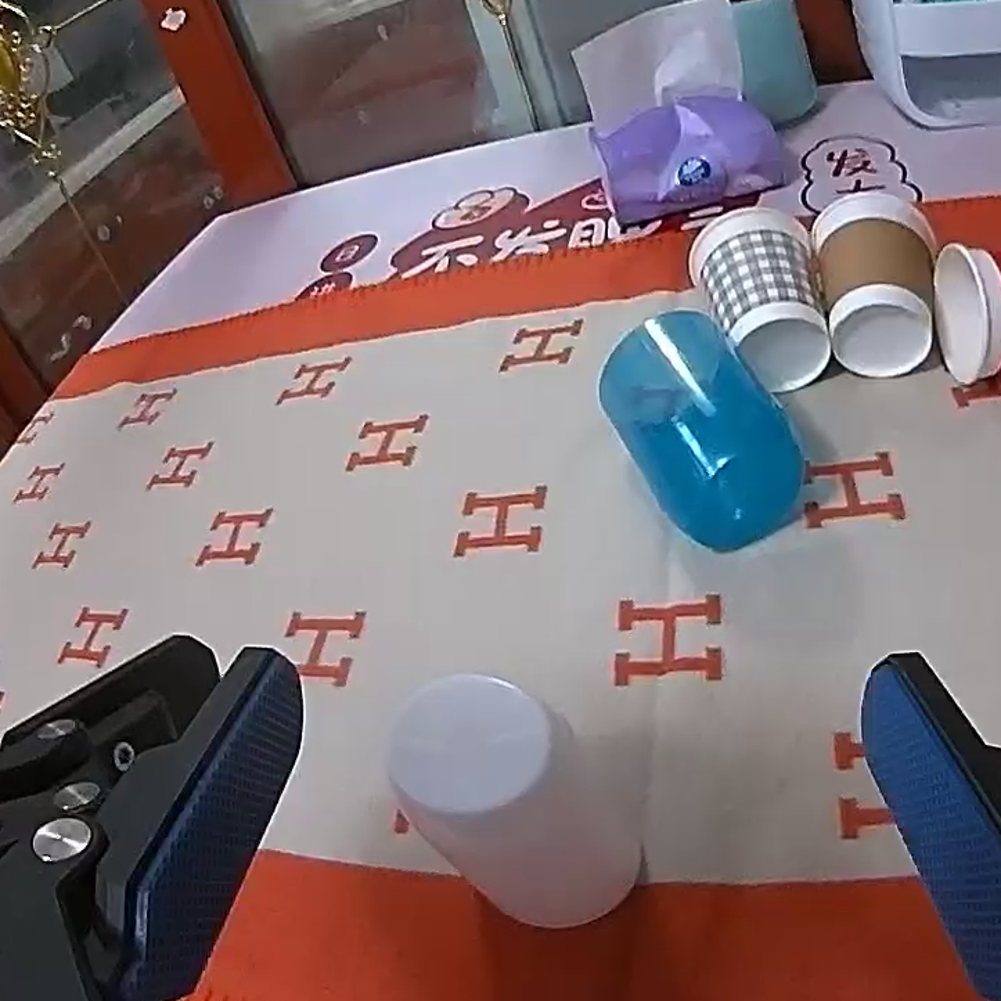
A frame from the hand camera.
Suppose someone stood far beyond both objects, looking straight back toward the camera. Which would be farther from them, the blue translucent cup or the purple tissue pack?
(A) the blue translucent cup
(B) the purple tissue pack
A
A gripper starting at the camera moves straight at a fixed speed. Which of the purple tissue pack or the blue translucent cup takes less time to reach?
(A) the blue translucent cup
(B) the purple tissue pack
A
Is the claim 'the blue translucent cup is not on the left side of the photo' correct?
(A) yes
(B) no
A
